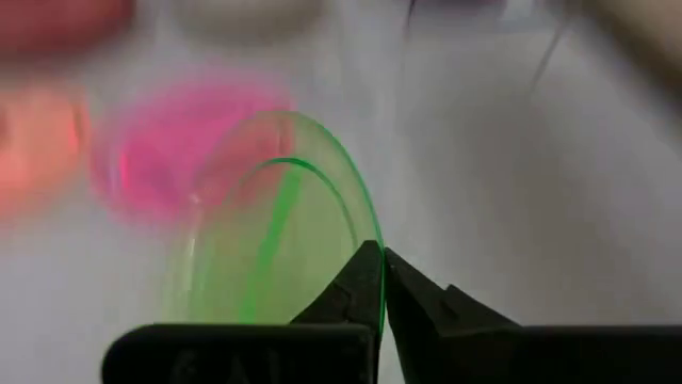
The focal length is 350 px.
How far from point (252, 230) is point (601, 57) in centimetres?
41.6

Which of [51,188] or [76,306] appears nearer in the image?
[76,306]

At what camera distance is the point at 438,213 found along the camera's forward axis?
0.253m

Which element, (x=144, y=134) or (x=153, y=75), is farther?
(x=153, y=75)

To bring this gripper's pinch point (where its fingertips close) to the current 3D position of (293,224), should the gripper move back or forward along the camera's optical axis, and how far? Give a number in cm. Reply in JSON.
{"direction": "forward", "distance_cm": 13.9}

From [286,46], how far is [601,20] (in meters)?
0.395

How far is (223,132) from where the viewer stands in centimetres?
30.5

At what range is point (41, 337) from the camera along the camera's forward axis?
0.201 metres

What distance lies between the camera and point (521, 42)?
1.301 feet

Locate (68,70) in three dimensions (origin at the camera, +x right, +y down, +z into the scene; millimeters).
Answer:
(-292, -130, 363)

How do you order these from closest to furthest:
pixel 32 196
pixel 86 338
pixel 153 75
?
pixel 86 338, pixel 32 196, pixel 153 75

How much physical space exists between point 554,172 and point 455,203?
0.301 feet

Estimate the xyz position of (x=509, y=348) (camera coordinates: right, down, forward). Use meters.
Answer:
(0.018, 0.016, 0.036)

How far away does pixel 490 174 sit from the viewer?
27.6cm

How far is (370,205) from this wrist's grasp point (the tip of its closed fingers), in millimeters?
150

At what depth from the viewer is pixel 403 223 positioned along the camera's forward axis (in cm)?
24.8

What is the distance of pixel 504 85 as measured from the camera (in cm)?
34.7

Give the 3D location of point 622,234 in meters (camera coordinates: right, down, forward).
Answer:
(0.199, 0.029, 0.242)

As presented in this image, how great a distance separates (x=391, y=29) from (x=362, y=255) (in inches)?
15.32

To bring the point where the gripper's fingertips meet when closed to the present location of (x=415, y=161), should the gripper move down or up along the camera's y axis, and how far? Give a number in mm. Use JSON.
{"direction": "up", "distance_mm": 45}

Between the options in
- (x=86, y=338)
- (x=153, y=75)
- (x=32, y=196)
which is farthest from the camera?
(x=153, y=75)

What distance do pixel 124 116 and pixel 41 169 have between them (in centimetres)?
7.8

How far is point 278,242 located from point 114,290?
0.108 metres

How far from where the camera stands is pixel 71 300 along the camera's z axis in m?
0.215

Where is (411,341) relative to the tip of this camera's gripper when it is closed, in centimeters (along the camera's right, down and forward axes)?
(0.4, 1.3, -3.7)

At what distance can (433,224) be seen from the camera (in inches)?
9.74
